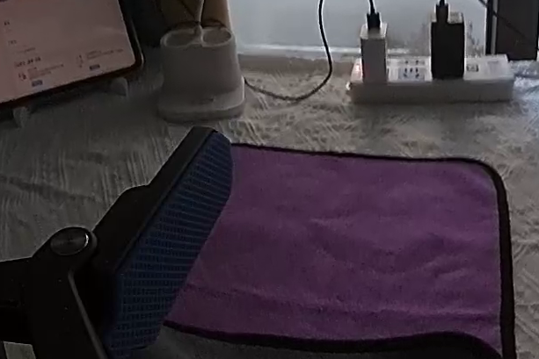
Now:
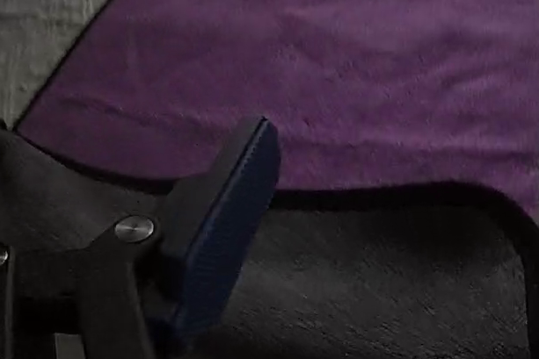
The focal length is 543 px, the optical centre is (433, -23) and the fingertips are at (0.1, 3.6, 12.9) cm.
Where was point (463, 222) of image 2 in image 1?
[453, 358]
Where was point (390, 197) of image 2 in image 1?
[402, 342]
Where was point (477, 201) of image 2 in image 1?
[461, 343]
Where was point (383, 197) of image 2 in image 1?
[398, 343]
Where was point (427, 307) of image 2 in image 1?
out of view
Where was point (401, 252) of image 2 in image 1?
out of view
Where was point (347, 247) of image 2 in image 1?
out of view
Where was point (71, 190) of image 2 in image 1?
[169, 338]
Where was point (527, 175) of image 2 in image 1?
[491, 328]
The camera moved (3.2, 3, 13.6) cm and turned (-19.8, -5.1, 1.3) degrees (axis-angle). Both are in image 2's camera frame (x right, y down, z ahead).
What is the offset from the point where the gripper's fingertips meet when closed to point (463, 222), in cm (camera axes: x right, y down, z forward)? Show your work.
Match in image 1: (453, 358)
Lens distortion: too large to triangulate
Estimated depth ≈ 18.9 cm
Right of the camera ≈ 1.2 cm
Down from the camera ≈ 9.2 cm
From the fingertips = (right, down, depth) − fingertips = (1.2, 9.2, 18.9) − (0.1, 3.6, 12.9) = (1.1, 5.6, 6.0) cm
Is that point where the fingertips would close? no
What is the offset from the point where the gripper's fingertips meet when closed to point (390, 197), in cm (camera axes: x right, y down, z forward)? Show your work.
Match in image 1: (402, 342)
Lens distortion: too large to triangulate
Estimated depth ≈ 20.5 cm
Right of the camera ≈ -1.7 cm
Down from the camera ≈ 8.8 cm
From the fingertips = (right, down, depth) − fingertips = (-1.7, 8.8, 20.5) − (0.1, 3.6, 12.9) = (-1.8, 5.2, 7.6) cm
Is that point where the fingertips would close? no
